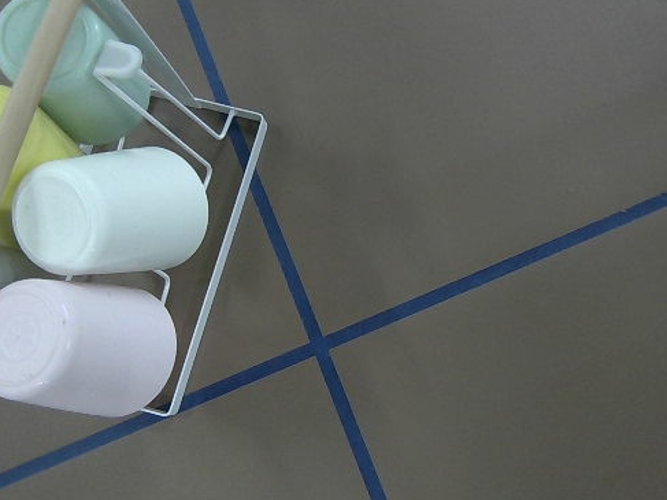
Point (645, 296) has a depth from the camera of 16.8 inches.
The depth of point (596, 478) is 16.0 inches.
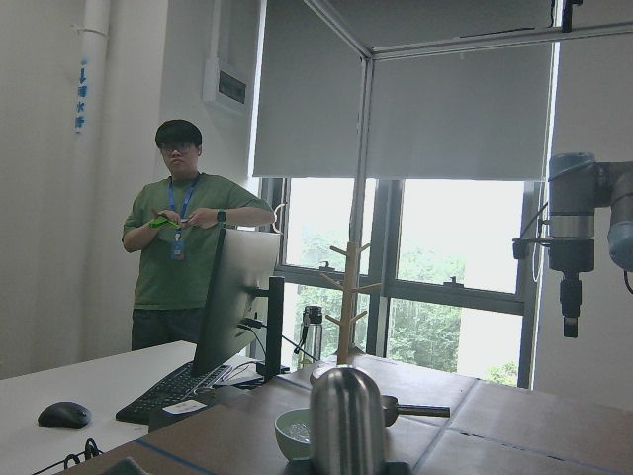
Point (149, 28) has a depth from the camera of 90.1 inches.
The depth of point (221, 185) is 80.6 inches.
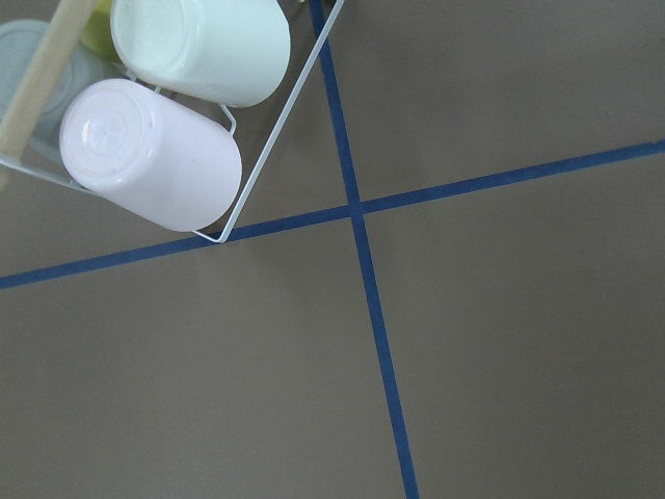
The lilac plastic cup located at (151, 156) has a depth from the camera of 9.3 inches.
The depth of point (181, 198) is 10.5 inches.
